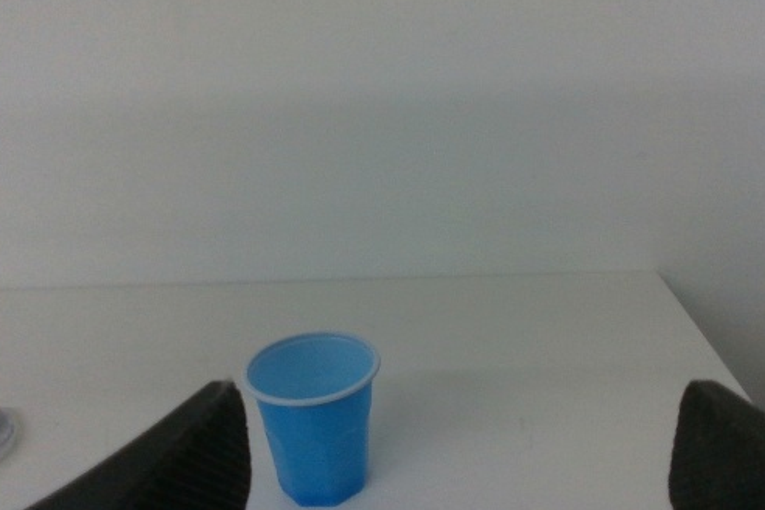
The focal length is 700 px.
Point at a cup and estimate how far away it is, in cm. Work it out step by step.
Location: (316, 419)
Edges: (263, 419), (369, 419)
Apparent size = 369 − 263 = 106 px
Actual size ≈ 5.5 cm
Depth = focal length × actual size ÷ apparent size = 700 × 5.5 ÷ 106 = 36.3 cm
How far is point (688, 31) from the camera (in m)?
0.577
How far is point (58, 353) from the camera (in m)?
0.556
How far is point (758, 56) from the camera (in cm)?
58.6
